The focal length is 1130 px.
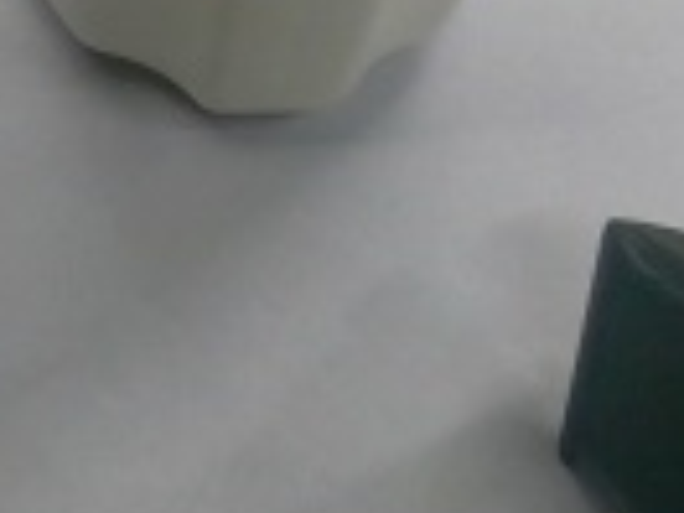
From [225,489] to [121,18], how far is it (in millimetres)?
48

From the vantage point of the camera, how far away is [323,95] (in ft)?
0.391

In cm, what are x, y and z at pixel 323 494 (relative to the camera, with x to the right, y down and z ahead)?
(-0.2, 2.2, 10.5)

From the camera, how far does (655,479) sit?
0.304ft

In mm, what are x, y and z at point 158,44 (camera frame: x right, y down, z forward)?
(-19, -21, 113)

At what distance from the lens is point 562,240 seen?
12.4 centimetres

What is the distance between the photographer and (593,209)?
12.7 centimetres

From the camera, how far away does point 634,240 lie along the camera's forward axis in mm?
96

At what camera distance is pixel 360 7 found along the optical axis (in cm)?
10.9

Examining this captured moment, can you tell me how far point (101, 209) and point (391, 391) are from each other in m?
0.034

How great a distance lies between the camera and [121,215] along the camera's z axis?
113 mm

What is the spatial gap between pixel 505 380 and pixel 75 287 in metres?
0.042

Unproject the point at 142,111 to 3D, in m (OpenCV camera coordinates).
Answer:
(-0.021, -0.016, 0.119)

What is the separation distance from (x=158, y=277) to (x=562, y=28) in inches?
2.23

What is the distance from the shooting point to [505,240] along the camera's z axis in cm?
12.2

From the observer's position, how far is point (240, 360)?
0.109 m
